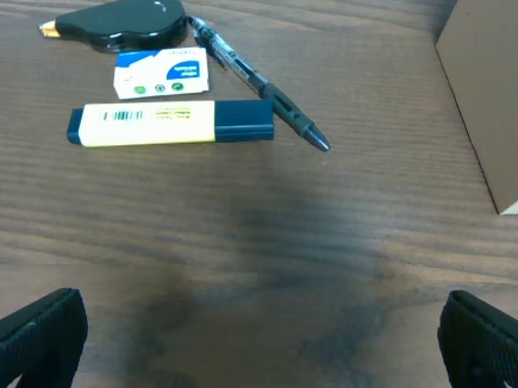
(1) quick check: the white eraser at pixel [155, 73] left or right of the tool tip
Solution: That's left.
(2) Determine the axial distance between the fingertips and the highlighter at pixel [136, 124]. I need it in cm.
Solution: Something like 13.4 centimetres.
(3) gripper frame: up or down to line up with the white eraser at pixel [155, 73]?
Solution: To aim directly at the white eraser at pixel [155, 73], the end effector must shift, in its own frame, up.
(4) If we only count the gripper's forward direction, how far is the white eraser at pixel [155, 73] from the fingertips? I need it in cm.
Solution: The white eraser at pixel [155, 73] is 16.5 centimetres ahead.
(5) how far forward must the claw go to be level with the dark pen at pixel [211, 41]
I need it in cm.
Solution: Looks like 20.1 centimetres.
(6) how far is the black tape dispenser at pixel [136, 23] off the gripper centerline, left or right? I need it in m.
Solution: Estimate: 0.081 metres left.
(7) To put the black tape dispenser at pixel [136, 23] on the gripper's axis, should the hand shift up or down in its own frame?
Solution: To aim directly at the black tape dispenser at pixel [136, 23], the end effector must shift, in its own frame, up.
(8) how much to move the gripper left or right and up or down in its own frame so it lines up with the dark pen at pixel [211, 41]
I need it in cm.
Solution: The in-plane displacement from the gripper axis to the dark pen at pixel [211, 41] amounts to 3.3 centimetres left and 3.9 centimetres up.
